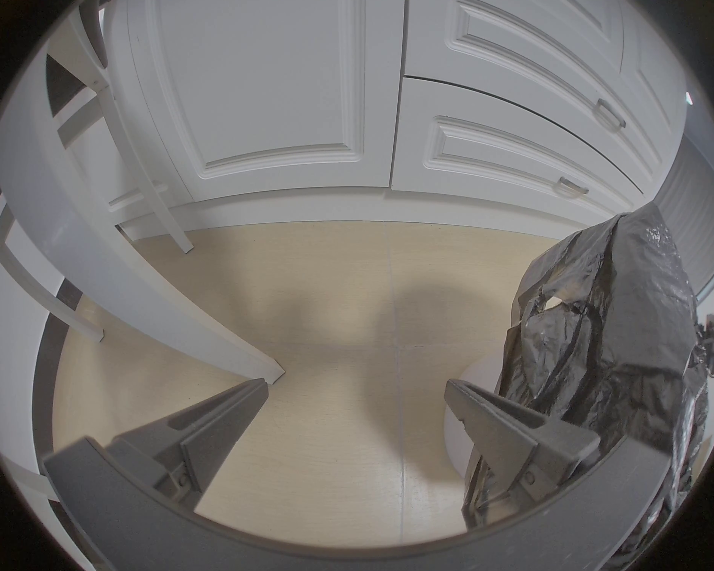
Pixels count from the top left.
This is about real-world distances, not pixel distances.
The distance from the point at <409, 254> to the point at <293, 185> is 244 mm.
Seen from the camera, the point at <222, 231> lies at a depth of 395 mm.
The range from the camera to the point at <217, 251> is 363 mm.
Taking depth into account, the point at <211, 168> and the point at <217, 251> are 171 mm apart.
